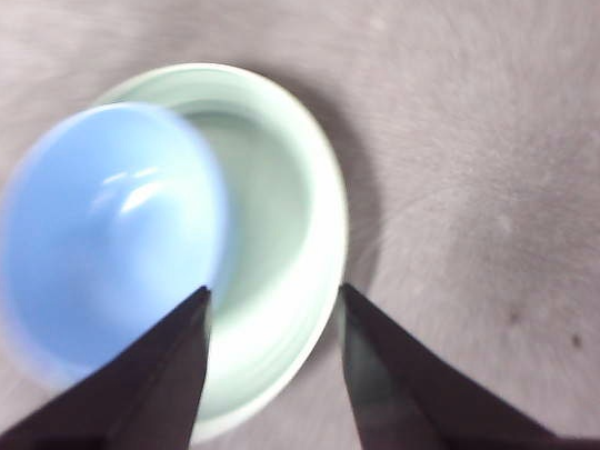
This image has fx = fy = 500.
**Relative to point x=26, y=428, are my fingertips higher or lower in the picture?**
higher

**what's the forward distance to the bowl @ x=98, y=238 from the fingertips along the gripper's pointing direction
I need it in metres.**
0.158 m

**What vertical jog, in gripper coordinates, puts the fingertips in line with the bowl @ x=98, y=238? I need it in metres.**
0.065 m down

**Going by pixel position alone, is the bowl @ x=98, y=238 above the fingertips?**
yes

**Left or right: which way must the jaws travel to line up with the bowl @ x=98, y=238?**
left

